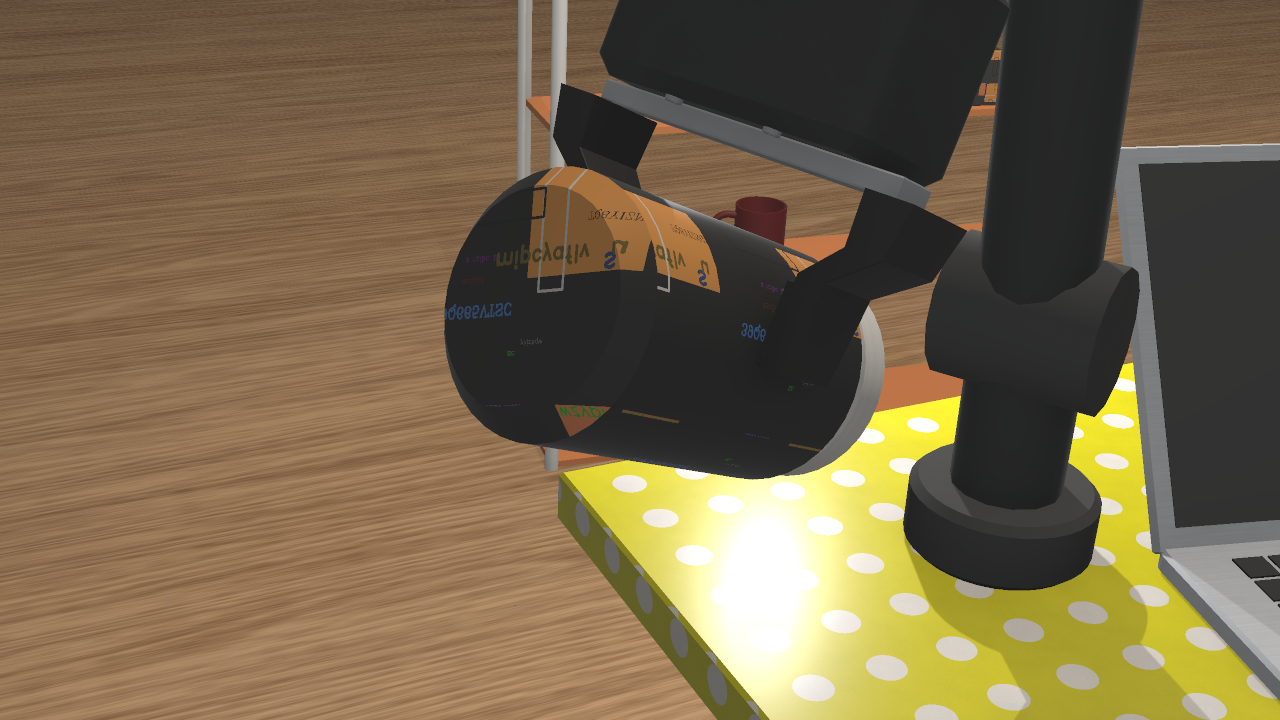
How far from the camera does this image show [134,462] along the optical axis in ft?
6.62

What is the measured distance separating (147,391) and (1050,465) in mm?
1753

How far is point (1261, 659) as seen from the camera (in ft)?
2.14

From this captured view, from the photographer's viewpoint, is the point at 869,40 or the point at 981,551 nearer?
the point at 869,40

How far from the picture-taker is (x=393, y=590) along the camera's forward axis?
1.77m

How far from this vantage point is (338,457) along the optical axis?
2.05 meters

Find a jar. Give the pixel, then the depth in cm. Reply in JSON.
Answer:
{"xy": [641, 334], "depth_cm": 34.5}

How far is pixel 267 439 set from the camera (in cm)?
208.9

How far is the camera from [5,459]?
79.12 inches

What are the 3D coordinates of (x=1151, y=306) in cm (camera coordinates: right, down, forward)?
(25.0, -2.6, 74.1)

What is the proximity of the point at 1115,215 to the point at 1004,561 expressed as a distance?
8.357ft

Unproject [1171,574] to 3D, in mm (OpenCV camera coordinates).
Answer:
(253, 102, 720)

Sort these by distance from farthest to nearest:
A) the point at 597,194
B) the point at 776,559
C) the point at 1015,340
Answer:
the point at 776,559 > the point at 1015,340 > the point at 597,194

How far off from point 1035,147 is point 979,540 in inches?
7.32

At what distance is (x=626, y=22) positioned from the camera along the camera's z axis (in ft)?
1.33

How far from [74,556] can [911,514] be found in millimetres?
1352

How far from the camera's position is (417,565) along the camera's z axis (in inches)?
71.68
